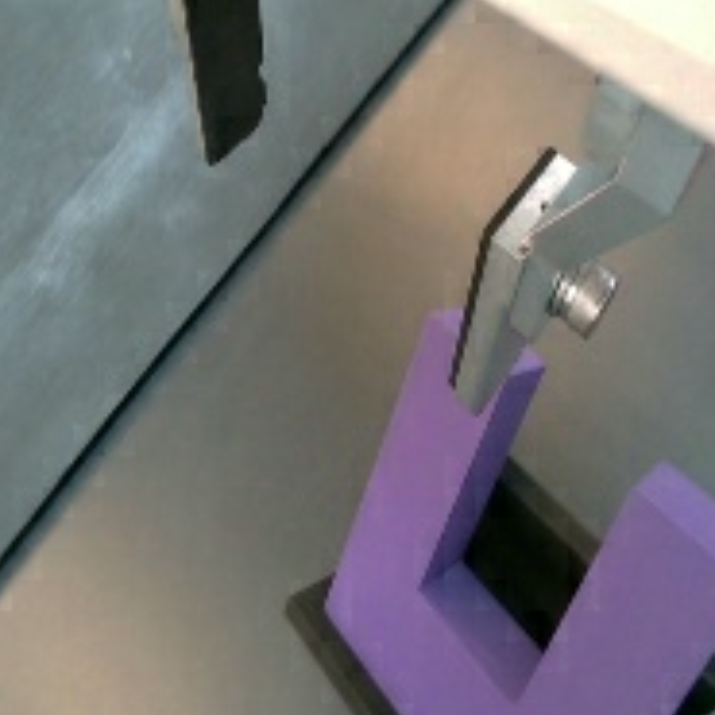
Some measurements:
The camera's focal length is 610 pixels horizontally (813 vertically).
Could you check if the point at (141, 245) is closer to the camera than 0.6 m? Write 1 for yes and 0 for no.

1

Give the 3D distance separating the point at (175, 620) and the point at (141, 245). (in meters) Answer in a sentence.

Between the point at (175, 620) and the point at (141, 245), the distance is 0.153 m.

Which sits further from the lens, the point at (21, 284) or the point at (562, 600)? Answer in a sentence.

Of the point at (562, 600) and the point at (21, 284), the camera is farther from the point at (21, 284).

Camera-to-point at (295, 241) range (meters)? Answer in a sentence.

The point at (295, 241) sits 0.346 m from the camera.

What is the distance between the camera and the point at (268, 361) (meters)? Answer in a sentence.

The point at (268, 361) is at a depth of 0.320 m.

